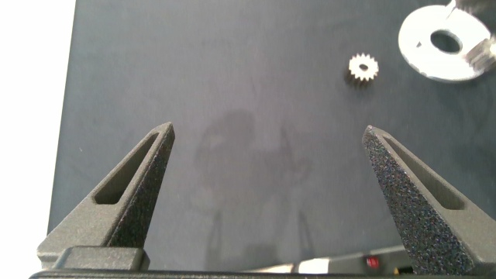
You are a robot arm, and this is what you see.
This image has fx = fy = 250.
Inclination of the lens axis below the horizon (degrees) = 70
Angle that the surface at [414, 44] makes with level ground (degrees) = 3
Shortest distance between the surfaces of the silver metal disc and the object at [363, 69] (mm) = 49
